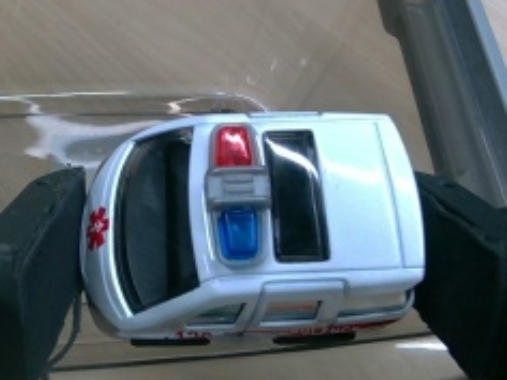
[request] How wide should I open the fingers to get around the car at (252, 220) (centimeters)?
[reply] 4 cm.
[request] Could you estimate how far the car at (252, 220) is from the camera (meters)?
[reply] 0.07 m.
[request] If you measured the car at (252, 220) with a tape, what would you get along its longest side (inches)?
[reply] 2 in.
